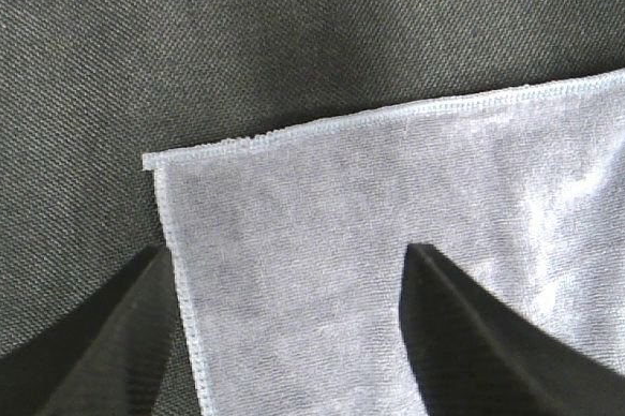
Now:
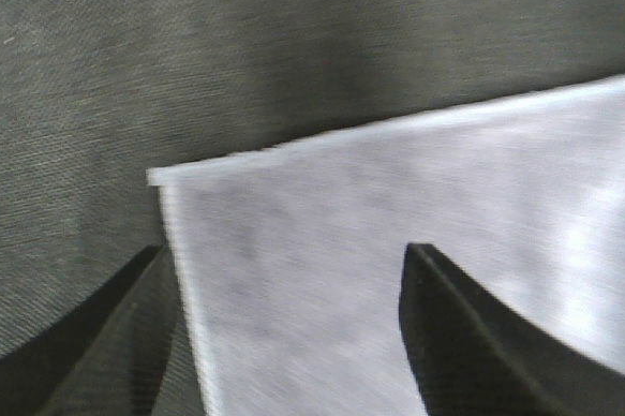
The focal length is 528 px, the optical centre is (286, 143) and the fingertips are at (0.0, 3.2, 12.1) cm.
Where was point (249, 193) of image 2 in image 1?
[238, 177]
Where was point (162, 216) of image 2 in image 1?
[153, 199]
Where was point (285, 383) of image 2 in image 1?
[270, 359]
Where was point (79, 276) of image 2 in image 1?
[72, 256]
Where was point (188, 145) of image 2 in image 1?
[180, 131]
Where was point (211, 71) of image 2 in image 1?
[204, 59]
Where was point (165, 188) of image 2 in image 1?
[158, 172]
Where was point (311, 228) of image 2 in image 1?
[296, 212]
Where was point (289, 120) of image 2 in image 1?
[281, 108]
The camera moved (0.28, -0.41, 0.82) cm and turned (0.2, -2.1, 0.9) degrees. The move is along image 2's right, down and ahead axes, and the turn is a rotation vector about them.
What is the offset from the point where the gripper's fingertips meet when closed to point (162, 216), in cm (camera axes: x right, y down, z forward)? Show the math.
Same point in image 1: (153, 199)
Lens distortion: small
Without the rotation = (153, 199) rotated by (-0.2, 2.1, -0.9) degrees = (174, 202)
Parallax in y = 202 - 216 = -14 px
Pixels from centre = 202 - 143 = 59 px
Depth = (focal length * move down - pixels from centre * move ahead) / parallax = (528 * (-0.41) - 59 * 0.82) / (-14) = (-216.48 - 48.38) / (-14) = -264.86 / (-14) = 18.9 cm
Right of the camera = (x - centre x) * depth / focal length = (162 - 286) * 18.9 / 528 = -4.4 cm
Down from the camera = (y - centre y) * depth / focal length = (216 - 143) * 18.9 / 528 = 2.6 cm
From the fingertips = (right, down, depth) - fingertips = (-4.4, 2.6, 18.9) - (0.0, 3.2, 12.1) = (-4.4, -0.6, 6.8) cm
Would the fingertips close on that exact spot? no
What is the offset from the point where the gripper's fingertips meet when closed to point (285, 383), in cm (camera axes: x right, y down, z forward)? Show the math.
Same point in image 1: (270, 359)
Lens distortion: small
Without the rotation = (270, 359) rotated by (-0.2, 2.1, -0.9) degrees = (293, 361)
Parallax in y = 361 - 383 = -22 px
Pixels from centre = 361 - 143 = 218 px
Depth = (focal length * move down - pixels from centre * move ahead) / parallax = (528 * (-0.41) - 218 * 0.82) / (-22) = (-216.48 - 178.76) / (-22) = -395.24 / (-22) = 18.0 cm
Right of the camera = (x - centre x) * depth / focal length = (285 - 286) * 18.0 / 528 = 0.0 cm
Down from the camera = (y - centre y) * depth / focal length = (383 - 143) * 18.0 / 528 = 8.2 cm
From the fingertips = (right, down, depth) - fingertips = (0.0, 8.2, 18.0) - (0.0, 3.2, 12.1) = (0.0, 5.0, 5.9) cm
Would the fingertips close on that exact spot? no
